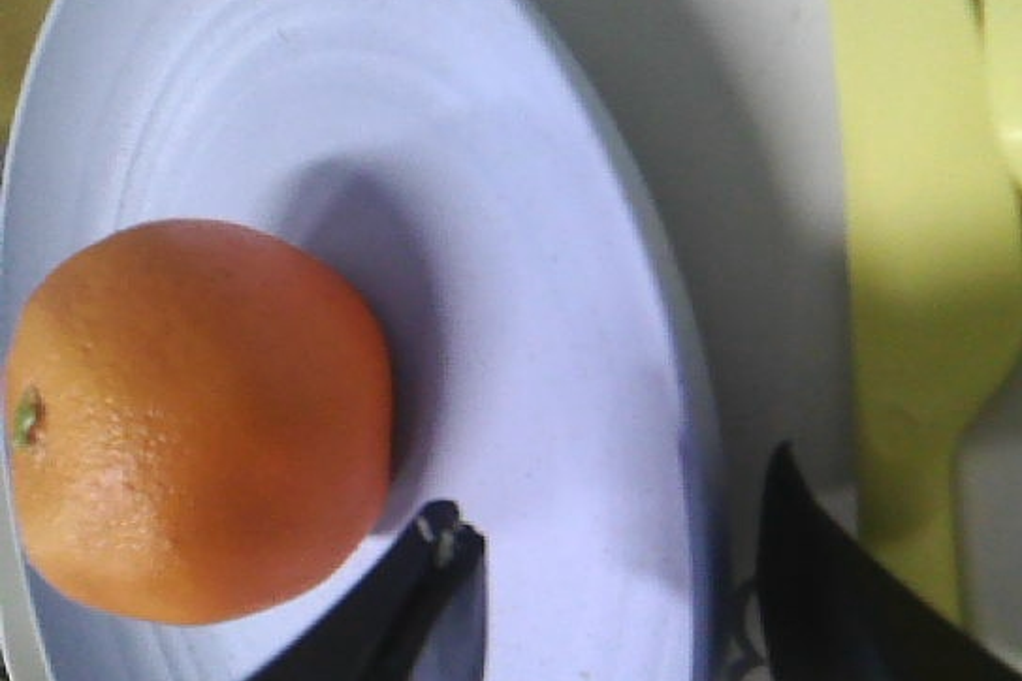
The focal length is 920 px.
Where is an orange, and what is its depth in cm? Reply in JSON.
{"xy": [198, 382], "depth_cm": 14.0}
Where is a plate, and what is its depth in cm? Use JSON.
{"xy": [320, 72], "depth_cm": 18.7}
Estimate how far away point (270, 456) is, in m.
0.145
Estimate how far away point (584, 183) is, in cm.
14.3
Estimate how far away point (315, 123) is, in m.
0.190
